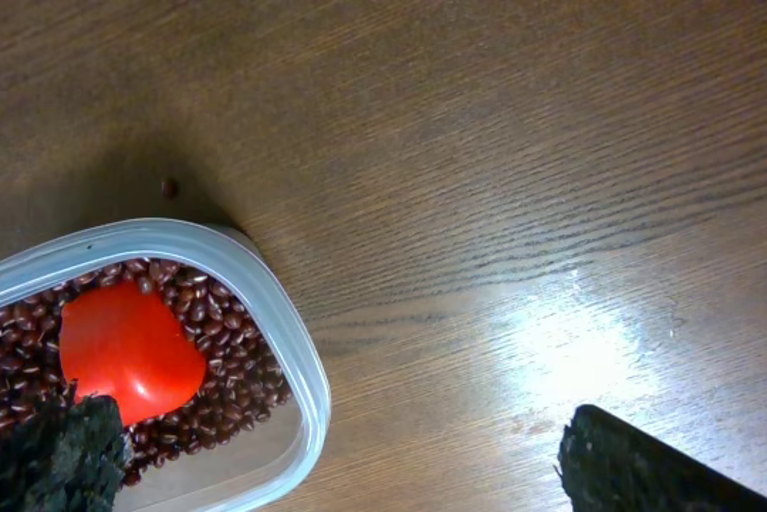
Counting only the direction the gripper points, the orange-red scoop is ahead of the jaw tips by 2.6 in.
The horizontal offset in the image from the tool tip to the orange-red scoop is 3.2 in to the left.
